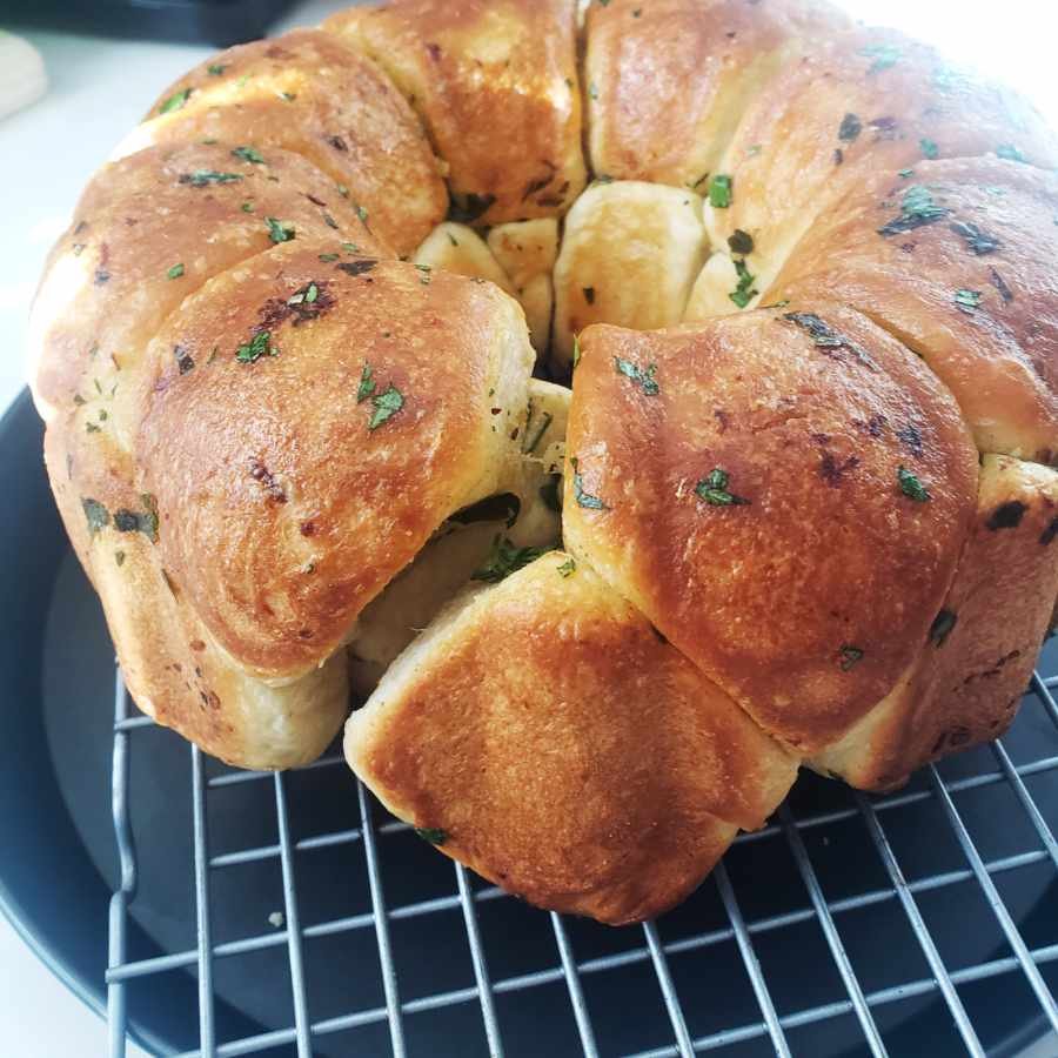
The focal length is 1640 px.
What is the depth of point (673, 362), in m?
0.252
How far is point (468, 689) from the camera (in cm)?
24.8
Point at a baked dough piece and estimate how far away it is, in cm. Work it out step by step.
Pixel: (564, 749)
Edges: (384, 678), (762, 823)
Size in pixels = √((762 - 384)² + (823 - 678)²) = 405 px
True size ≈ 6.1 cm
Depth = focal length × true size / size in pixels = 1640 × 6.1 / 405 = 24.7 cm
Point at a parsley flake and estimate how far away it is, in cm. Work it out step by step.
Pixel: (504, 561)
Edges: (470, 577), (546, 548)
Size in pixels = √((546 - 470)² + (577 - 548)²) = 81 px
True size ≈ 1.3 cm
Depth = focal length × true size / size in pixels = 1640 × 1.3 / 81 = 26.3 cm
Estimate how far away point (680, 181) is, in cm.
32.8
